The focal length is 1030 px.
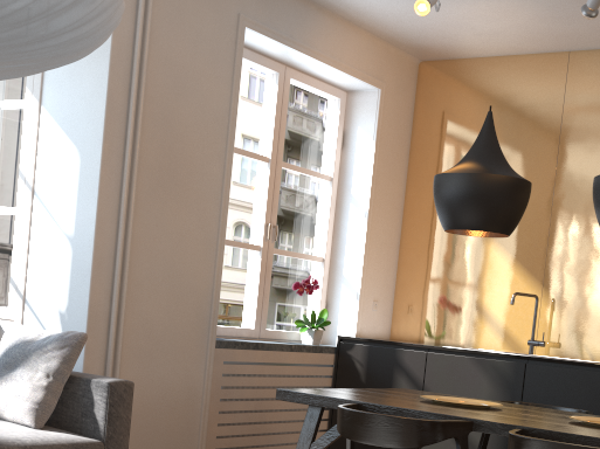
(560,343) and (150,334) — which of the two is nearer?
(150,334)

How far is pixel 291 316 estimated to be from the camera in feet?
174

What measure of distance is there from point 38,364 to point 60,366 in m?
0.10

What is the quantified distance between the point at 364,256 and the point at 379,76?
45.5 inches

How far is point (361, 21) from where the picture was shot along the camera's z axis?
21.3 ft

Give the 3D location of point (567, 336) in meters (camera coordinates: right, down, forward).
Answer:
(1.66, 0.69, 6.42)

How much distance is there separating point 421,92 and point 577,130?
3.79ft

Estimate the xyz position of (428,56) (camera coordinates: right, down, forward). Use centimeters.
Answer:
(86, -110, 715)

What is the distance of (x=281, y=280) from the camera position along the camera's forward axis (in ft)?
174

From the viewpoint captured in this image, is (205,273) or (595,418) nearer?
(595,418)

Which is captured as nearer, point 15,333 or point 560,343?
point 15,333

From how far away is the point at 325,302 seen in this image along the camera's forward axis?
689 cm

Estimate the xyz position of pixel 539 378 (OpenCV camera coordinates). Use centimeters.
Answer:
(134, 86, 575)

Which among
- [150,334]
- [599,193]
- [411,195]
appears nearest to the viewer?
[599,193]

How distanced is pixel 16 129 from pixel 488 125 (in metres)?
49.2

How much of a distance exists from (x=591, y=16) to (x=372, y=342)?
7.66 ft

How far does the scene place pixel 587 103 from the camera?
6.57 metres

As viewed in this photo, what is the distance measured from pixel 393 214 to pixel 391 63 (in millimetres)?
979

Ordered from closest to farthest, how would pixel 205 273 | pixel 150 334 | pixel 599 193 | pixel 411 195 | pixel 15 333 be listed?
pixel 599 193 → pixel 15 333 → pixel 150 334 → pixel 205 273 → pixel 411 195

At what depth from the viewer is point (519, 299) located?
21.8ft

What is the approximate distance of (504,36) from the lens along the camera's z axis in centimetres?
652

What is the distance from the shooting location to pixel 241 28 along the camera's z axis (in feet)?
18.7

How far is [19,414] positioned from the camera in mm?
4102
